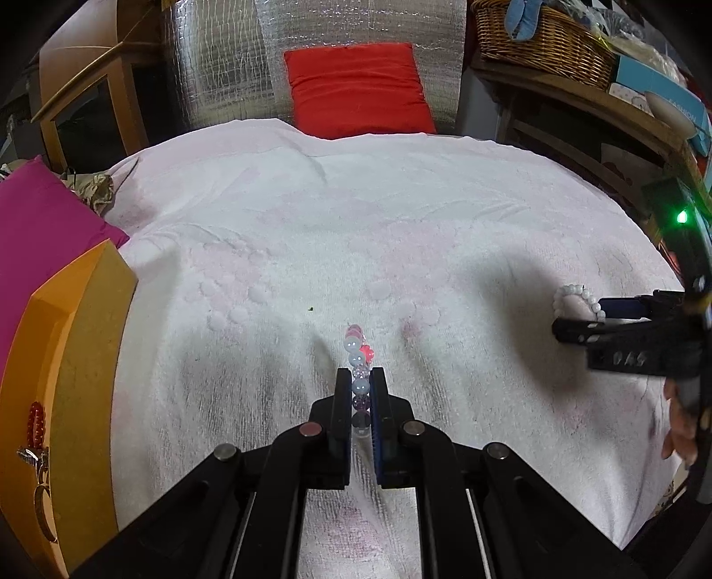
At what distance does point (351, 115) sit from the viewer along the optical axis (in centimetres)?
59.5

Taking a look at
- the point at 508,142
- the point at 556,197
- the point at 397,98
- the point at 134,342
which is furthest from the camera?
the point at 508,142

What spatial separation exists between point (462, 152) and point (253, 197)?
397 millimetres

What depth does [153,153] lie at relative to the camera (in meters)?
0.392

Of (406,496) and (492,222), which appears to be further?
(492,222)

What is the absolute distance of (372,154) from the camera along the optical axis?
41.8cm

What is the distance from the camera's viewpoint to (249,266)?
236mm

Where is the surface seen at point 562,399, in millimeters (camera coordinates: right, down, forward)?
(144, 65, 142)

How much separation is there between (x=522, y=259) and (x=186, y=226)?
1.304 feet

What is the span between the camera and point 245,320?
198 mm

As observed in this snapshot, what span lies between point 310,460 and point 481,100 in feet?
4.029

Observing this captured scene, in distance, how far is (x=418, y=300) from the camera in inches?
8.04

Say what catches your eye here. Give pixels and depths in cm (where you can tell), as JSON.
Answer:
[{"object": "pink-white towel", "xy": [356, 222], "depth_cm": 27.1}, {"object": "wicker basket", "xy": [542, 40]}, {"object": "orange box", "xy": [66, 356]}, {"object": "red cushion", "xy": [356, 89], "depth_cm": 58.4}, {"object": "red bead bracelet", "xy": [35, 422]}, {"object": "white bracelet", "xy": [571, 290]}]

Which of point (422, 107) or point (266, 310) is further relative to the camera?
point (422, 107)

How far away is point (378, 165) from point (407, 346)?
315 millimetres

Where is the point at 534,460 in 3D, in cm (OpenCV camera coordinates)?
(10.8, 9.4, 12.0)

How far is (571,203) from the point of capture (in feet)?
1.075

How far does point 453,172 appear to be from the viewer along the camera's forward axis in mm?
365
